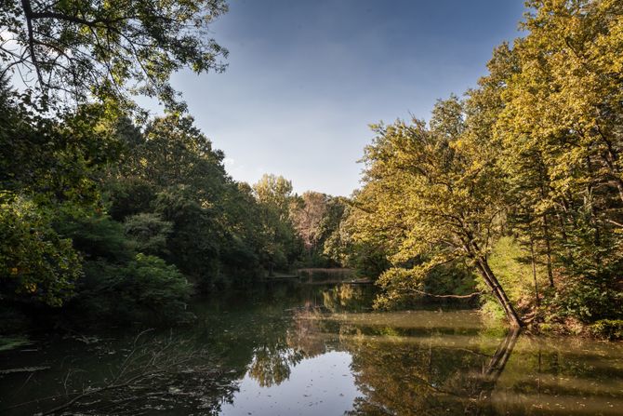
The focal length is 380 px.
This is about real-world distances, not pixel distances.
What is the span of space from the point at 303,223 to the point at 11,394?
202ft

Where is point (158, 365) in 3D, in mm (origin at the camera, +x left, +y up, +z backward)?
(3496, -3591, -8617)

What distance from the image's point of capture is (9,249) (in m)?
5.70

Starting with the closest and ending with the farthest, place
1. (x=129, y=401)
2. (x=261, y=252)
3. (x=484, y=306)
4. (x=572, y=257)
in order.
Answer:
(x=129, y=401), (x=572, y=257), (x=484, y=306), (x=261, y=252)

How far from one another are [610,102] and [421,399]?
32.4 feet

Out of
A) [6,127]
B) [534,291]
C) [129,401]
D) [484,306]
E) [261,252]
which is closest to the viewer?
[6,127]

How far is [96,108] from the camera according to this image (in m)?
5.59

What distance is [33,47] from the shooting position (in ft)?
21.6

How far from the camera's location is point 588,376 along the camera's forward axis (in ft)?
29.2

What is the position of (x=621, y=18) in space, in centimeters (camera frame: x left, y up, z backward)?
(-823, 503, -1001)

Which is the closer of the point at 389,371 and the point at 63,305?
the point at 389,371

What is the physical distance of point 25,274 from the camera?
6332 mm

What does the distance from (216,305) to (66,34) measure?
63.0ft

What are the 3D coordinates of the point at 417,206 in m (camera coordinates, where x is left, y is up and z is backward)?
(-3.56, 0.06, -12.73)

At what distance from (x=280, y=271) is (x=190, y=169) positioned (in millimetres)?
27923

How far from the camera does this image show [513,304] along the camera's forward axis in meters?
16.7

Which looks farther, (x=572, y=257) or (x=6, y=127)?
(x=572, y=257)

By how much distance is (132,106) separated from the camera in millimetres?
8234

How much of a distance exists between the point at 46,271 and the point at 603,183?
14745mm

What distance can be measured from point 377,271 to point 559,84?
2595 cm

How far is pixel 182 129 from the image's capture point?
33625 mm

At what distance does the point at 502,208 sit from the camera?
14.0m

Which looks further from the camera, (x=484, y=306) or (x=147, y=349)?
(x=484, y=306)
